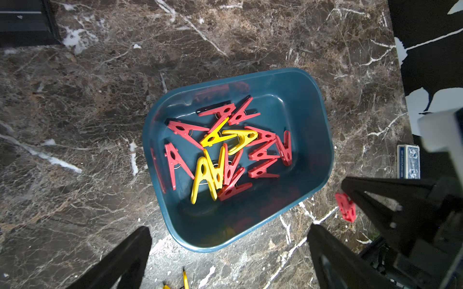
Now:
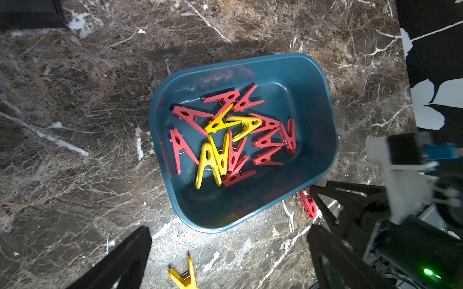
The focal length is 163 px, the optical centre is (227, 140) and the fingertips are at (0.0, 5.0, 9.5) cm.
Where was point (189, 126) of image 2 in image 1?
[184, 141]
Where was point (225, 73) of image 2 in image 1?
[221, 87]
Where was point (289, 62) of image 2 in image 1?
[284, 76]
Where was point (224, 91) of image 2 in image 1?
[220, 104]
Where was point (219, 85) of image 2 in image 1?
[215, 99]
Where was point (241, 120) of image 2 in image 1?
[237, 133]
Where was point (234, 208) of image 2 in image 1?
[229, 223]
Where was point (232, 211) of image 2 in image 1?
[228, 226]
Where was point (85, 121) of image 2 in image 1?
[79, 138]
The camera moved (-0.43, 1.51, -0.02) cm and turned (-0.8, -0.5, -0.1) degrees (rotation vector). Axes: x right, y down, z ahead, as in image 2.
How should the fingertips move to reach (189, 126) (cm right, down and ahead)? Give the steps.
Match in image 1: (184, 141)
Lens distortion: small, but non-square pixels can throw off triangulation
Depth ≈ 22.6 cm
Right of the camera = (x − centre x) × depth / focal length = (189 − 227) × 22.6 / 163 = -5.3 cm
Down from the camera = (y − centre y) × depth / focal length = (126 − 140) × 22.6 / 163 = -1.9 cm
Offset = (right, down, depth) − fingertips = (-5.3, -1.9, 22.6) − (0.0, 5.0, 9.5) = (-5.3, -6.9, 13.1) cm
Between the fingers? no
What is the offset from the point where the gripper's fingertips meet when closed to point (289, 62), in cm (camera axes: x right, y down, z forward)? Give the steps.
Match in image 1: (284, 76)
Lens distortion: small
Corrected for the turn = (284, 76) rotated by (0.8, 0.5, 0.1) degrees = (286, 73)
Disparity in y = 73 − 62 = 11 px
Pixels from centre = 73 − 140 = -67 px
Depth = (focal length × move down − pixels from centre × move ahead) / disparity = (163 × 1.51 − (-67) × (-0.02)) / 11 = (246.13 − 1.34) / 11 = 244.79 / 11 = 22.3 cm
Right of the camera ≈ 8.5 cm
Down from the camera ≈ -10.1 cm
Offset = (right, down, depth) − fingertips = (8.5, -10.1, 22.3) − (0.0, 5.0, 9.5) = (8.5, -15.1, 12.8) cm
Between the fingers? no
